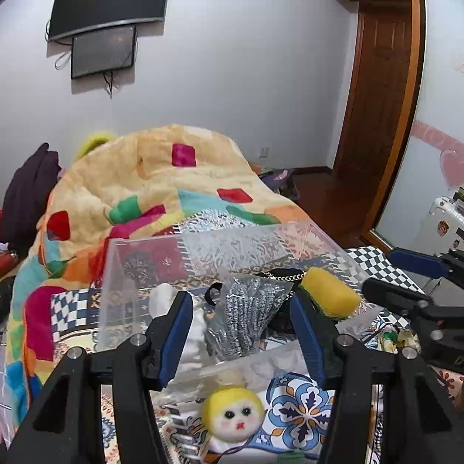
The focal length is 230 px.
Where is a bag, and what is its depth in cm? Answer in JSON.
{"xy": [246, 314], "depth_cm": 18.4}
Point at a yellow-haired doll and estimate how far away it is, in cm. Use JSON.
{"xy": [232, 409], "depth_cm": 12.8}
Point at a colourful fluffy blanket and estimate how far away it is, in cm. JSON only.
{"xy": [153, 185], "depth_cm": 57.6}
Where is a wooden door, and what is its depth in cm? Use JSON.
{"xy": [376, 92], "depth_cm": 142.0}
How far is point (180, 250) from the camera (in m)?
0.260
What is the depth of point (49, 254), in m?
0.419
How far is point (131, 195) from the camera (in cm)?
56.6
